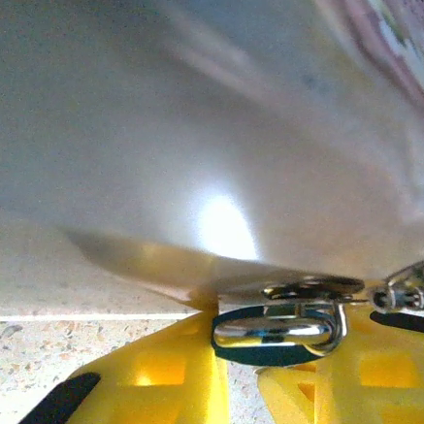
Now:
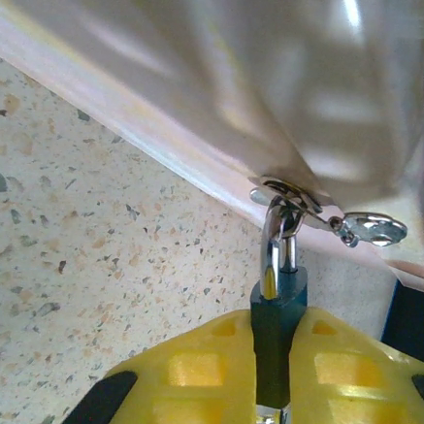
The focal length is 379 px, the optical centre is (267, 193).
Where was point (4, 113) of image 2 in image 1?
out of view
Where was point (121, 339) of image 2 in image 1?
[97, 341]
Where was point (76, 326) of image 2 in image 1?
[45, 340]
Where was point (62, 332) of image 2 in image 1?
[33, 347]
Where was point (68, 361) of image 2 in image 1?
[49, 367]
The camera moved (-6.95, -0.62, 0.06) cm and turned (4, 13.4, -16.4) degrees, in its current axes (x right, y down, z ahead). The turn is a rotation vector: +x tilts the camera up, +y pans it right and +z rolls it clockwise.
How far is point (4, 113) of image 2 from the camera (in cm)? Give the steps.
In image 1: out of view, so can't triangulate
Depth by eye ≈ 8.5 cm
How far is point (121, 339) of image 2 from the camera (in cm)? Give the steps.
In image 1: (97, 341)
Lens distortion: small
Corrected for the turn = (97, 341) rotated by (-4, -13.4, 16.4) degrees = (-80, 320)
Disparity in x = -80 - 121 = -201 px
Pixels from centre = -80 - 267 = -347 px
Depth = (focal length · move right - pixels from centre · move ahead) / disparity = (379 · (-6.95) - (-347) · 0.06) / (-201) = (-2634.05 - (-20.82)) / (-201) = -2613.23 / (-201) = 13.0 cm
